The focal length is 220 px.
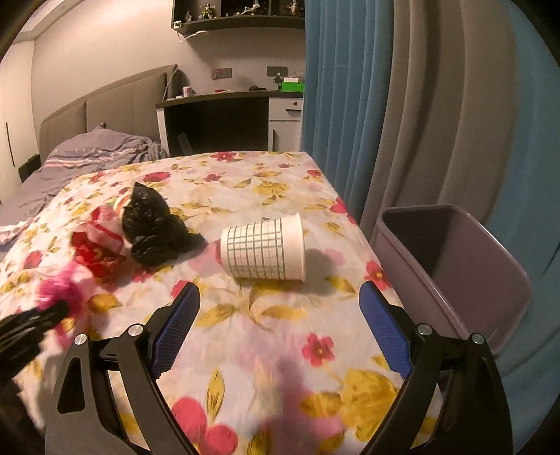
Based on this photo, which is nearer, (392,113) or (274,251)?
(274,251)

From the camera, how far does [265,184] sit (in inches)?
16.01

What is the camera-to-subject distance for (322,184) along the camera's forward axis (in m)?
0.413

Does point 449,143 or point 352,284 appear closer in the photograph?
point 352,284

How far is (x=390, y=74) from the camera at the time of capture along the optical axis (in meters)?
0.347

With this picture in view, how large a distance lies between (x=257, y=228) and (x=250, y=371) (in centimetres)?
12.9

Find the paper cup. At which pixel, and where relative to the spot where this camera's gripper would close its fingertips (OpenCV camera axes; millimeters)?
(264,247), offset (-13, -20, 65)

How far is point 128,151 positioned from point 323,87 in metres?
1.217

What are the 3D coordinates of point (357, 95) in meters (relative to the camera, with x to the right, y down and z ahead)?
(0.237, -0.401, 0.529)

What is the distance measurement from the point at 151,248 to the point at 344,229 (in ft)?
0.840

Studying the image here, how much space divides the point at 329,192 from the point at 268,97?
1.086m

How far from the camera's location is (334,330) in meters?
0.178

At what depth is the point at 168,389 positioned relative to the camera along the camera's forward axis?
0.123 m

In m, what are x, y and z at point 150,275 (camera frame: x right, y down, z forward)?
(-0.150, 0.055, 0.218)

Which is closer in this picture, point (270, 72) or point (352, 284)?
point (352, 284)

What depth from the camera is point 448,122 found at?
27.4 centimetres

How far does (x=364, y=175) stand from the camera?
52.7cm

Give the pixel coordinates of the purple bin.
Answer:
(490,280)

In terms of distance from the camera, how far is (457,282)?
303 millimetres
